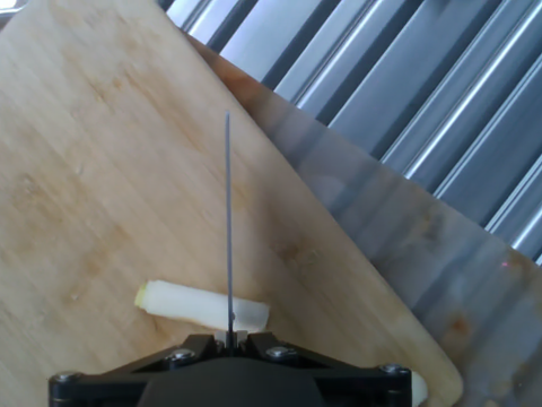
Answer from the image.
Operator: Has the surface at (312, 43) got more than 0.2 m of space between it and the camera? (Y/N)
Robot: Y
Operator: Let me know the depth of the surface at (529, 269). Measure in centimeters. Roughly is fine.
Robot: 33 cm
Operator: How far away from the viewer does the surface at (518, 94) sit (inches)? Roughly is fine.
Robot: 13 in
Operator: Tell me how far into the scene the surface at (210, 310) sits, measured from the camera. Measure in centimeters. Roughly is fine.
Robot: 29 cm
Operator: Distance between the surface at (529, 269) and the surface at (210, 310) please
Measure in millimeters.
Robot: 200 mm
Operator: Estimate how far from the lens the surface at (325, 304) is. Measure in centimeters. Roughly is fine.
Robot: 30 cm
